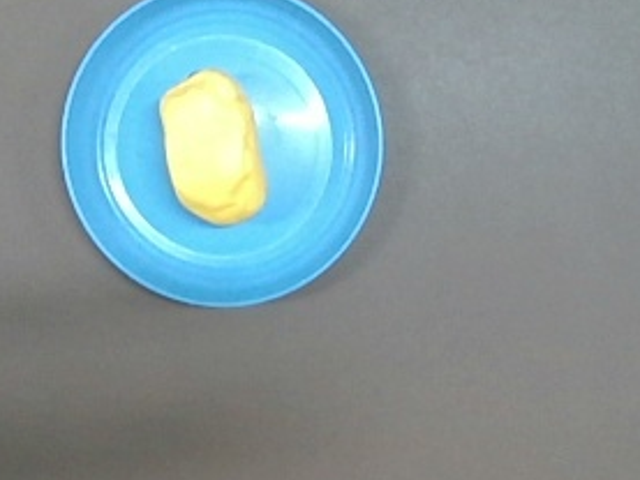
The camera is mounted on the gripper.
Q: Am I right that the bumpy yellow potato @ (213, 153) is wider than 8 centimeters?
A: no
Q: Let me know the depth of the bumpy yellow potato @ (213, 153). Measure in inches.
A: 20.4 inches
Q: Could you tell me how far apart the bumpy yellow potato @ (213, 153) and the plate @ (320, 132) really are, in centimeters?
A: 7.9 centimeters
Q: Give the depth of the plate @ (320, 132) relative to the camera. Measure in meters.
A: 0.562 meters
